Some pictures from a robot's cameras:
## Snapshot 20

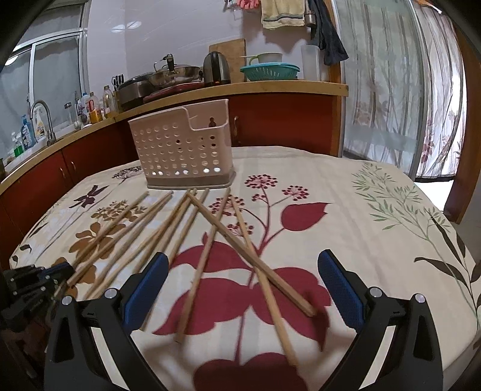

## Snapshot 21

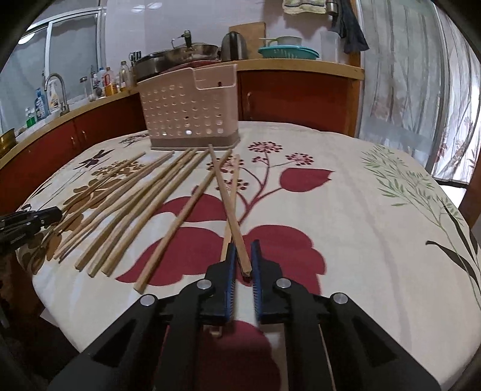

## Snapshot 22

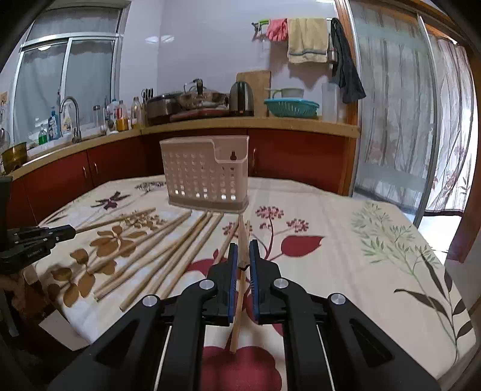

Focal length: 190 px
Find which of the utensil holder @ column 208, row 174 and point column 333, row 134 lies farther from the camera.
point column 333, row 134
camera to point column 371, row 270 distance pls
21 centimeters
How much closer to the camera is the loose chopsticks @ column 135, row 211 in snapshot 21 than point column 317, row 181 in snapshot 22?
45 centimeters
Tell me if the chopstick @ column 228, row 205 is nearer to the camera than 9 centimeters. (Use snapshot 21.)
no
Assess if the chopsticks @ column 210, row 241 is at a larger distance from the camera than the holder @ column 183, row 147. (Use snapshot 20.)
no
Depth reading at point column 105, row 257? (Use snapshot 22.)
23 centimeters
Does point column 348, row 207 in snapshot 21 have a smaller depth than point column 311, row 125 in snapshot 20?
yes
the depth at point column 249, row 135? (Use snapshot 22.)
67 centimeters
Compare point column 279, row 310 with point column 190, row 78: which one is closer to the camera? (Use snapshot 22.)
point column 279, row 310
